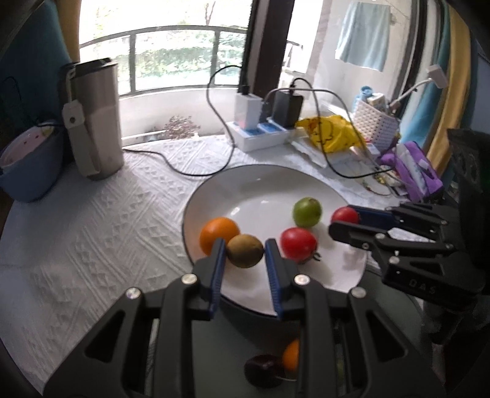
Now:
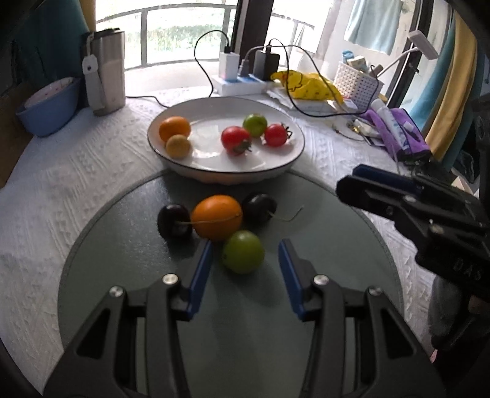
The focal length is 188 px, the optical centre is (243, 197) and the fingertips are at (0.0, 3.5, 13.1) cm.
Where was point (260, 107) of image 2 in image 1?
[302, 179]
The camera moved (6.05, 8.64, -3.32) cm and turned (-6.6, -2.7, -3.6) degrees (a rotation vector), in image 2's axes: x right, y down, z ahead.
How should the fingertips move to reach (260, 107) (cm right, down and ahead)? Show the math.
In image 1: (302, 179)
Lens distortion: small
Without the rotation = (302, 179) rotated by (6.6, 2.7, 3.6) degrees = (315, 161)
Shift in x = 315 - 260 = 55 px
Pixels from centre = 315 - 243 = 72 px
Depth = (focal length · move right - pixels from centre · move ahead) / shift = (188 · 6.05 - 72 · (-3.32)) / 55 = (1137.4 - (-239.04)) / 55 = 1376.44 / 55 = 25.0 cm
Right of the camera ≈ 2.5 cm
Down from the camera ≈ -13.0 cm
From the fingertips = (right, down, depth) - fingertips = (2.5, -13.0, 25.0) - (0.0, 3.5, 13.1) = (2.5, -16.5, 11.9) cm
Between the fingers? no
